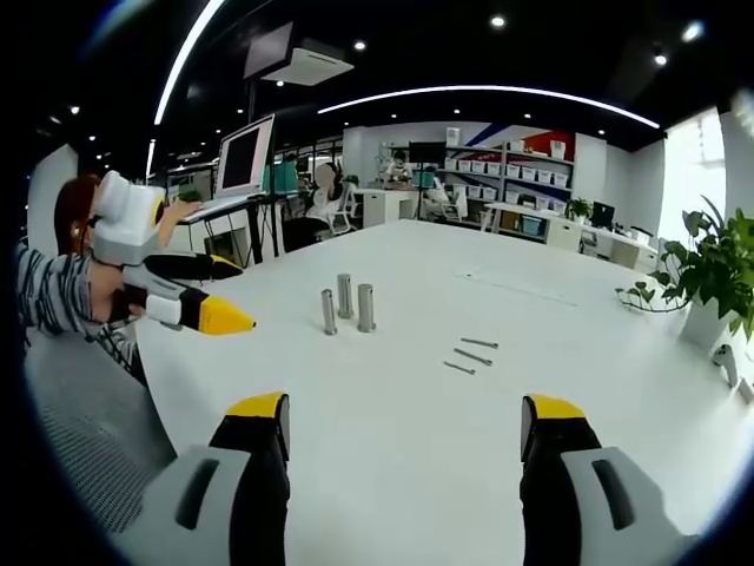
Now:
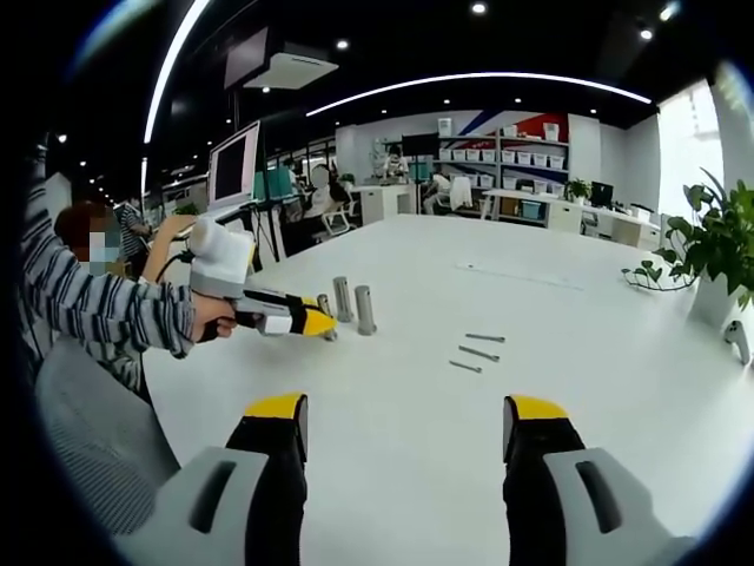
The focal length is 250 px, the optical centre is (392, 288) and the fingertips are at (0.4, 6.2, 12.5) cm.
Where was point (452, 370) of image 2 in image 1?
[446, 371]
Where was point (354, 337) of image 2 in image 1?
[353, 333]
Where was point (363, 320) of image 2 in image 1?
[363, 317]
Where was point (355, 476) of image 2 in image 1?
[349, 469]
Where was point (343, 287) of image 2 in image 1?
[346, 284]
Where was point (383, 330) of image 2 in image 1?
[382, 329]
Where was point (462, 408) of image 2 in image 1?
[455, 407]
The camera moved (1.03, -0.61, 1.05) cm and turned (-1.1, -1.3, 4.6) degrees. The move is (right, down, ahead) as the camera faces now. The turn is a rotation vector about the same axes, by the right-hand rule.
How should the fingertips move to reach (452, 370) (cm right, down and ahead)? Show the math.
Same point in image 1: (446, 371)
Lens distortion: small
With the camera's turn undone = (446, 371) rotated by (1.1, 1.3, -4.6) degrees = (458, 361)
Shift in y = 361 - 370 = -9 px, too small to triangulate
Depth by eye ≈ 25.6 cm
Right of the camera ≈ 6.5 cm
Down from the camera ≈ 9.0 cm
Offset = (right, down, depth) - fingertips = (6.5, 9.0, 25.6) - (0.4, 6.2, 12.5) = (6.1, 2.8, 13.1) cm
Between the fingers? no
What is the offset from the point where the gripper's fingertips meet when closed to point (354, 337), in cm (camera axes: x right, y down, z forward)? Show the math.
Same point in image 1: (353, 333)
Lens distortion: small
With the camera's turn undone = (353, 333) rotated by (1.1, 1.3, -4.6) degrees = (362, 331)
Shift in x = 362 - 354 = 8 px, too small to triangulate
Depth by eye ≈ 32.2 cm
Right of the camera ≈ -5.0 cm
Down from the camera ≈ 6.5 cm
Offset = (right, down, depth) - fingertips = (-5.0, 6.5, 32.2) - (0.4, 6.2, 12.5) = (-5.4, 0.3, 19.7) cm
Between the fingers? no
